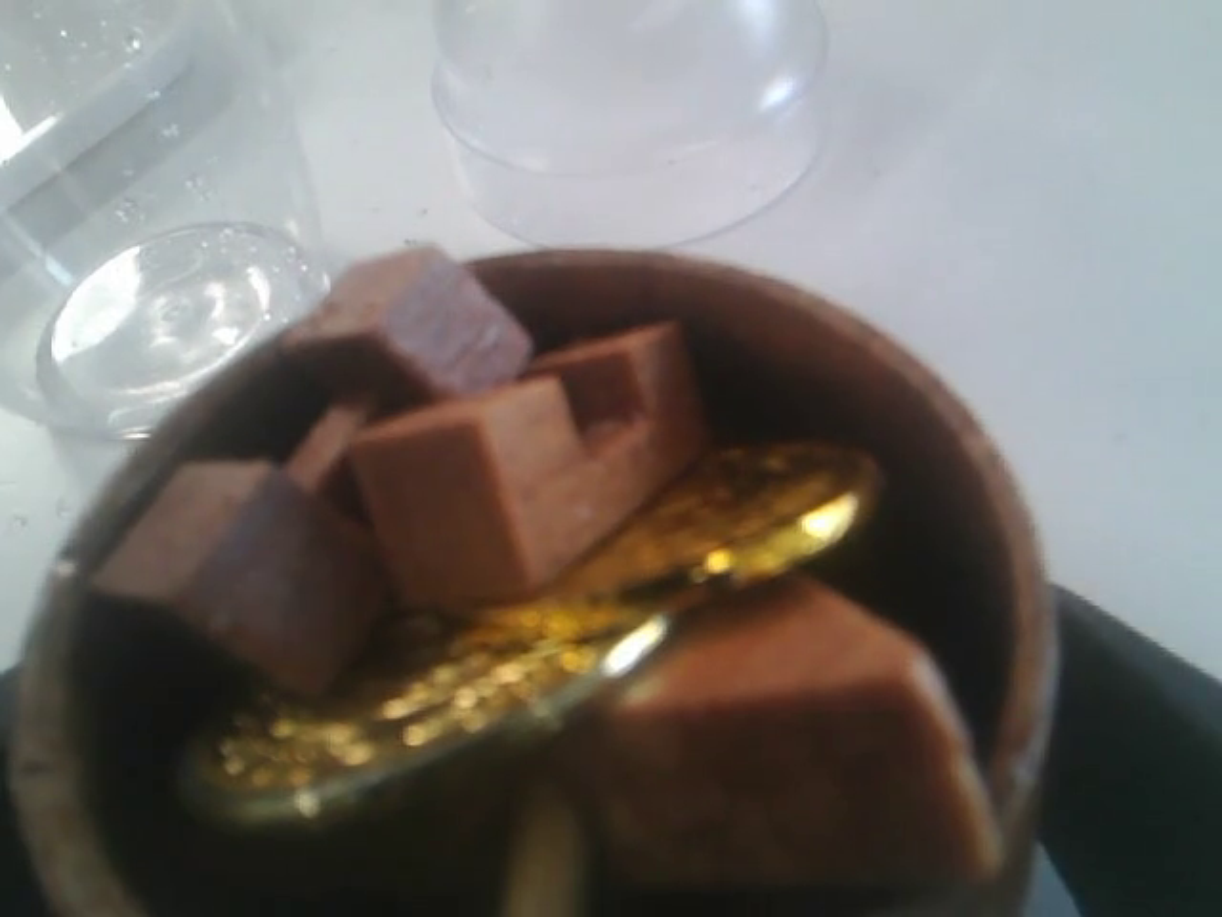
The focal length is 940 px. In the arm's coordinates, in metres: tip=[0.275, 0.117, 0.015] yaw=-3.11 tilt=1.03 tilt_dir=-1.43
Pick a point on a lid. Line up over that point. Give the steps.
Lid: pixel (631, 106)
Going straight down, the gripper lands at: (640, 738)
Gap right in the image ≈ 0.004 m
Gap up in the image ≈ 0.118 m
Image right, in the arm's axes = (cos(yaw), sin(yaw)) = (cos(-3.11), sin(-3.11)) = (-1.000, -0.032)
Image up, in the arm's axes = (-sin(yaw), cos(yaw)) = (0.032, -1.000)
Move = gap right · image right + gap up · image up = 0.004 · (-1.000, -0.032) + 0.118 · (0.032, -1.000) = (0.000, -0.118) m
Target = tip + move = (0.275, 0.117) + (0.000, -0.118) = (0.275, -0.001) m
Length of the move = √(0.000² + (-0.118)²) = 0.118 m
Lined up to begin with (within 0.02 m)? 0.118 ≥ 0.02, so no
